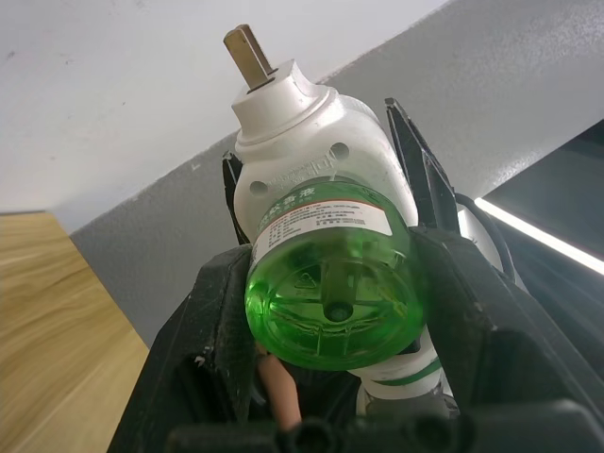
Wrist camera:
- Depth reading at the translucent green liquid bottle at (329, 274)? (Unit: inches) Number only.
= 3.2
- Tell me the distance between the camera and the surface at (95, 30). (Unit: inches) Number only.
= 9.4
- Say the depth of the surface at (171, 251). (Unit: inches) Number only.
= 28.0
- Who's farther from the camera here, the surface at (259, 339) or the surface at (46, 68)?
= surface at (46, 68)
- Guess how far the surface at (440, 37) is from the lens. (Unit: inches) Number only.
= 24.6
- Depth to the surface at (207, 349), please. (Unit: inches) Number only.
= 2.5
